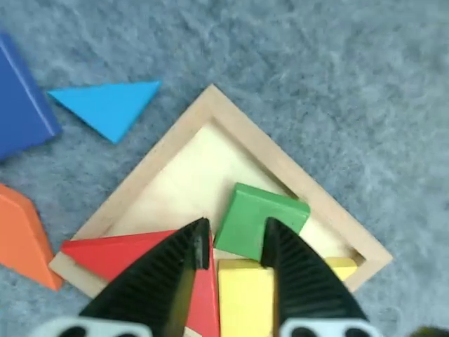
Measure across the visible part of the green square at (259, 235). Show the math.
Real size ≈ 3.4 cm
Opposite edges: (253, 259), (272, 192)
Size in the image = √((272 − 253)² + (259 − 192)²) = 70 px
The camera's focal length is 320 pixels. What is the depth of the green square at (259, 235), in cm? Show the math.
Distance from the camera = focal length × real size / size in the image = 320 × 3.4 / 70 = 15.5 cm
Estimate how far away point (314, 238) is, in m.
0.158
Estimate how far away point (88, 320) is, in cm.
7.3
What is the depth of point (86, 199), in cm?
15.6
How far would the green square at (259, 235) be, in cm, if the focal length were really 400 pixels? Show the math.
Distance from the camera = focal length × real size / size in the image = 400 × 3.4 / 70 = 19.4 cm
